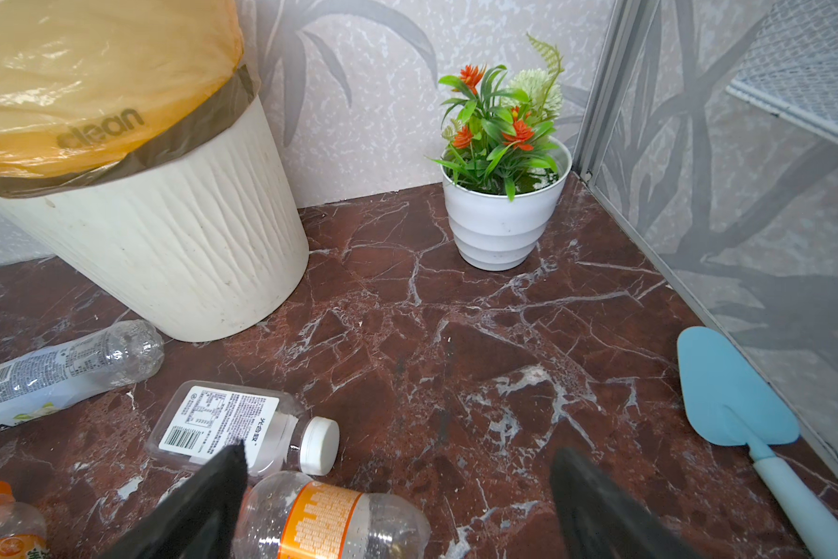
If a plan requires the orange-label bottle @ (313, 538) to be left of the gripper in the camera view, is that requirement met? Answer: Yes
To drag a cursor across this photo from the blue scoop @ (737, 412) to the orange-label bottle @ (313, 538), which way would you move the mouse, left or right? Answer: Left
